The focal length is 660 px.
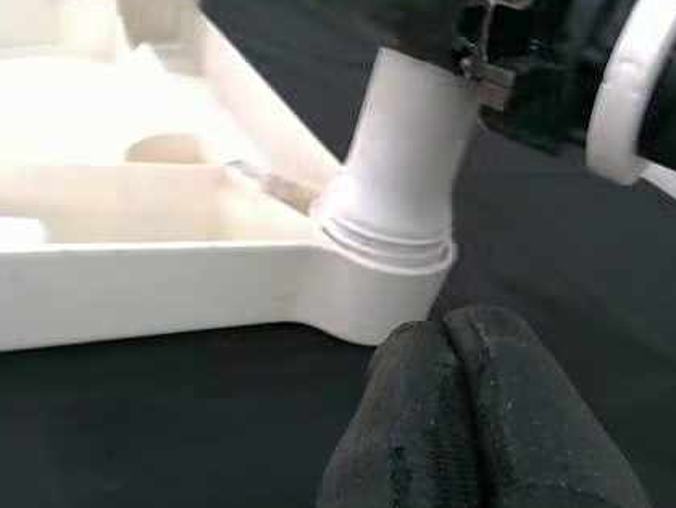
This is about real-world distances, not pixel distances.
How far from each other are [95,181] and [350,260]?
8.1cm

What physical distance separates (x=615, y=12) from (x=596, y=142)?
0.031m

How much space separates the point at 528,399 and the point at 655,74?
0.332 ft

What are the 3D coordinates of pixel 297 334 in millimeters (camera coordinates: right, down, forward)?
(-14, 30, 237)

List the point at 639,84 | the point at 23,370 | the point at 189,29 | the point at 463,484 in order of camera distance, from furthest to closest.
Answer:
the point at 189,29 → the point at 23,370 → the point at 639,84 → the point at 463,484

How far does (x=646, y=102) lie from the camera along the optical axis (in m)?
0.140

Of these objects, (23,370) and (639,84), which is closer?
(639,84)

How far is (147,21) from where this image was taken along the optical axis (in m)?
0.395

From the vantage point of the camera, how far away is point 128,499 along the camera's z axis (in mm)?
168

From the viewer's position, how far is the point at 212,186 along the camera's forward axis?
21.7 centimetres

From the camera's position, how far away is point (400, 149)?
198mm

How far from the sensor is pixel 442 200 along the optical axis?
0.217 metres

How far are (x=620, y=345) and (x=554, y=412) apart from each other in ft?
0.870

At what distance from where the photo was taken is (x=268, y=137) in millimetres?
324

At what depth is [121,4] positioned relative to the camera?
14.98 inches

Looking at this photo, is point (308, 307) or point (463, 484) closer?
point (463, 484)

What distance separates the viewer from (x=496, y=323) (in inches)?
3.36

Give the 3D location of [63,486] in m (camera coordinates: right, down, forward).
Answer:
(-0.068, 0.058, 0.167)

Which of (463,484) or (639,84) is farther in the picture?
(639,84)

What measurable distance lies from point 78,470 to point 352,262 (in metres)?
0.099

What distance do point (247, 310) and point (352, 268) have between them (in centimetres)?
3.8

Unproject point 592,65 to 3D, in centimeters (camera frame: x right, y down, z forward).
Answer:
(5.8, -4.3, 14.5)

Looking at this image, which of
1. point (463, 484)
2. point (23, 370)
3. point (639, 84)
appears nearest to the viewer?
point (463, 484)
